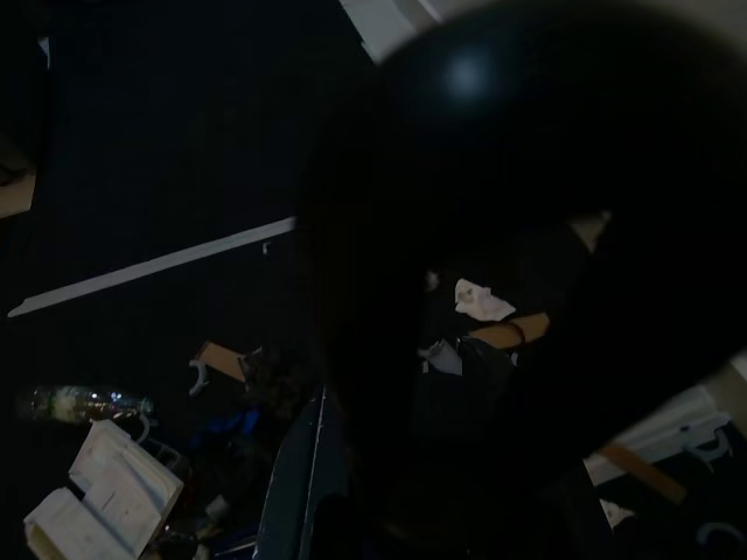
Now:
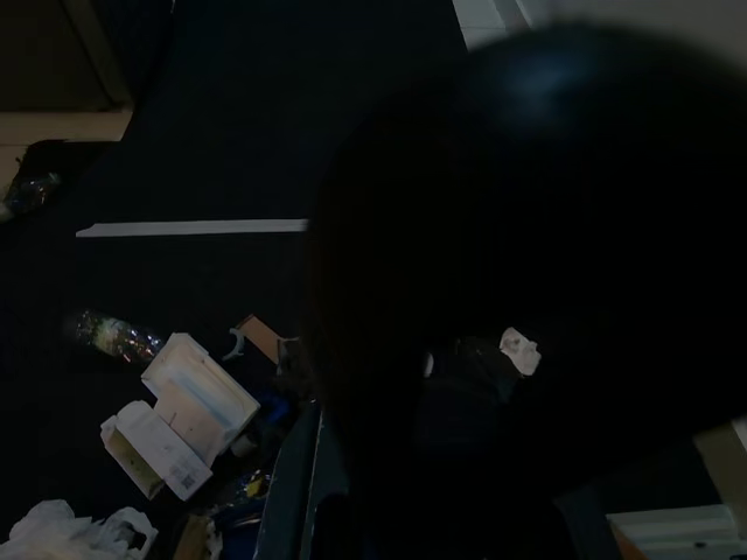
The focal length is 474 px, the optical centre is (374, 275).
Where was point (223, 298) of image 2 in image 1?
[174, 334]
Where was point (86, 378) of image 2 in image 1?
[56, 454]
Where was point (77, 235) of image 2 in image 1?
[9, 315]
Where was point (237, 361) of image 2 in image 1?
[204, 391]
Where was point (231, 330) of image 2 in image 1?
[191, 363]
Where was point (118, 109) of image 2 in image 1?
[20, 178]
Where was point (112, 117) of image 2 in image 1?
[16, 187]
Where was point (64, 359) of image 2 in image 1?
[28, 442]
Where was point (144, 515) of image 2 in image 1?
out of view
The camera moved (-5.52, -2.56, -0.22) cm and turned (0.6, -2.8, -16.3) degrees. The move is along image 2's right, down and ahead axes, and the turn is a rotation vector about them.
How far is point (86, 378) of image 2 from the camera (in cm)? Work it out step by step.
Same point in image 1: (56, 454)
Lens distortion: small
Without the rotation = (56, 454) rotated by (-0.6, 2.8, 16.3) degrees = (51, 363)
Parallax in x = 51 - 86 = -35 px
Pixels from centre = 51 - 374 = -323 px
Depth = (focal length * move right - pixels from centre * move ahead) / parallax = (474 * (-5.52) - (-323) * (-0.22)) / (-35) = (-2616.48 - 71.06) / (-35) = -2687.54 / (-35) = 76.8 cm
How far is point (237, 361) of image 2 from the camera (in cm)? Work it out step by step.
Same point in image 1: (204, 391)
Lens distortion: small
Without the rotation = (204, 391) rotated by (-0.6, 2.8, 16.3) degrees = (203, 346)
Parallax in x = 203 - 237 = -34 px
Pixels from centre = 203 - 374 = -171 px
Depth = (focal length * move right - pixels from centre * move ahead) / parallax = (474 * (-5.52) - (-171) * (-0.22)) / (-34) = (-2616.48 - 37.62) / (-34) = -2654.1 / (-34) = 78.1 cm
